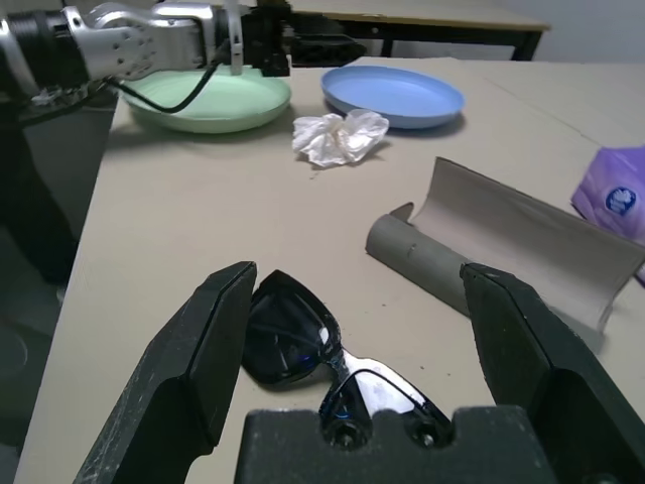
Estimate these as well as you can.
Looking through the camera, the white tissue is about 39.2 cm away.
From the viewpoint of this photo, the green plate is 47.3 cm away.
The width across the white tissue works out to 4.8 cm.
